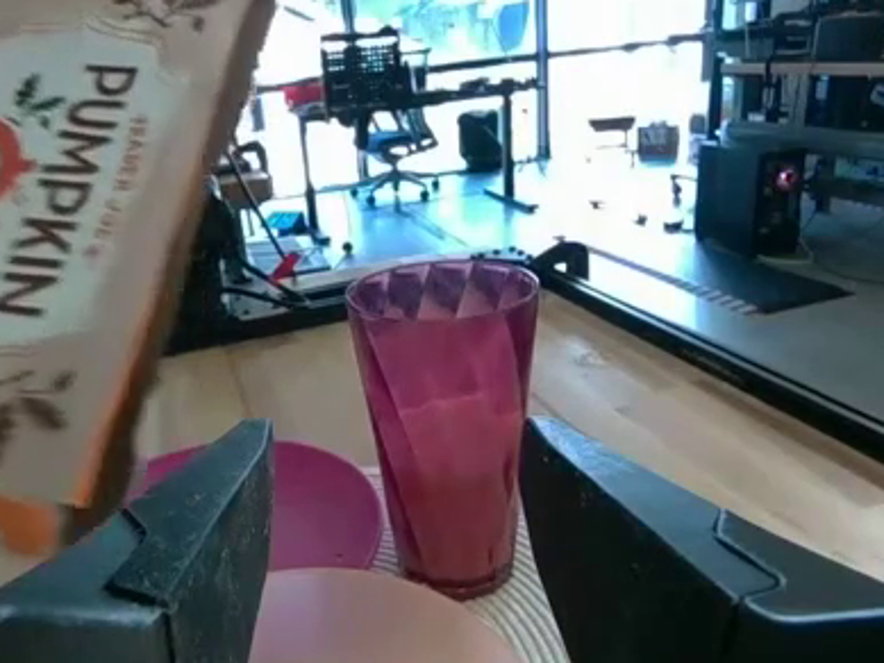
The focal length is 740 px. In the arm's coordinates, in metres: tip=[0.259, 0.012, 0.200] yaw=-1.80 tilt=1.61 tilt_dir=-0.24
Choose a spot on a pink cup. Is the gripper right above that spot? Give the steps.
Pink cup: pixel (444, 418)
Where the gripper would land: below the picture
Gap right in the picture ≈ 0.024 m
Gap up in the picture ≈ 0.213 m
Picture right, in the arm's axes = (cos(yaw), sin(yaw)) = (cos(-1.80), sin(-1.80)) = (-0.227, -0.974)
Picture up, in the arm's axes = (-sin(yaw), cos(yaw)) = (0.974, -0.227)
Move = gap right × picture right + gap up × picture up = 0.024 × (-0.227, -0.974) + 0.213 × (0.974, -0.227) = (0.202, -0.072) m
Target = tip + move = (0.259, 0.012) + (0.202, -0.072) = (0.461, -0.060) m
Distance to move = √(0.202² + (-0.072)²) = 0.214 m
Lined up (within 0.02 m)? 0.214 ≥ 0.02, so no
